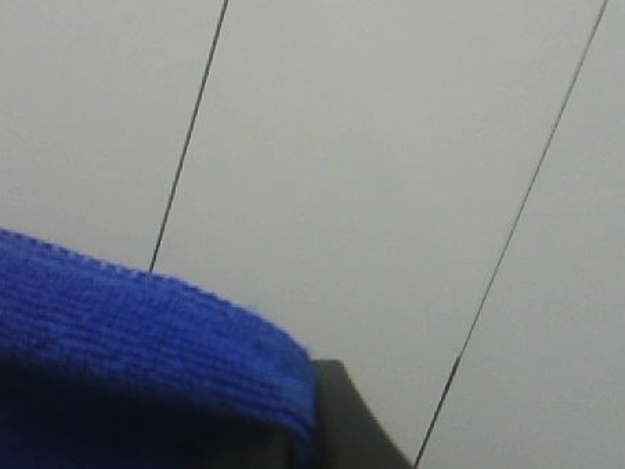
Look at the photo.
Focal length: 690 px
In terms of depth, which comes first from the camera: the surface at (238, 424) or the surface at (553, 72)? Reply in plain English.
The surface at (238, 424) is nearer the lens.
In this picture, how far from the camera is the surface at (14, 169)? Reply in plain English.
Its depth is about 888 millimeters.
Distance from camera to the surface at (35, 79) minus distance to the surface at (567, 90): what is it? Reply in plain English.
136 millimeters behind.
